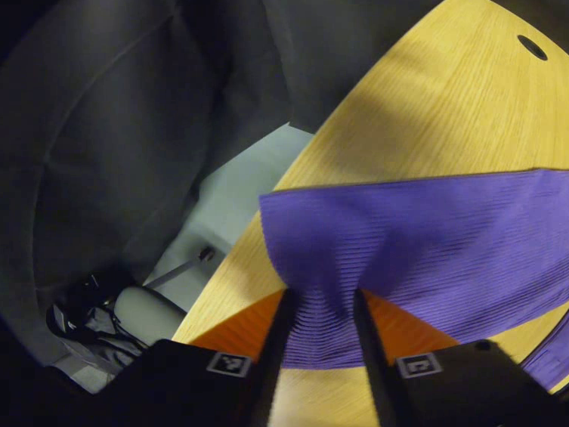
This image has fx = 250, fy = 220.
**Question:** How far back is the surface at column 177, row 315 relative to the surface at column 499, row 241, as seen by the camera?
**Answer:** 27.0 cm

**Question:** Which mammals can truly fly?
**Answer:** Bats

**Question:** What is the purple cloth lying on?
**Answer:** The purple cloth is lying on the light wooden tabletop.

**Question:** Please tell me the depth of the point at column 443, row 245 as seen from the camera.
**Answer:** 11.6 cm

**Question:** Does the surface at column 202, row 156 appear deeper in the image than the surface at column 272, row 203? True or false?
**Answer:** true

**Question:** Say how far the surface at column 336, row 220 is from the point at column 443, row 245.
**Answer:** 6.6 cm

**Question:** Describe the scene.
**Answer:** A gripper with black and orange fingers reaches over a light wooden tabletop where purple cloth is lying. Dark fabric fills much of the left side. Below the table edge there is a pale grey surface with some black cables at the lower left.

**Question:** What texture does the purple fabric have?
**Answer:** It has fine ribbed lines running across it.

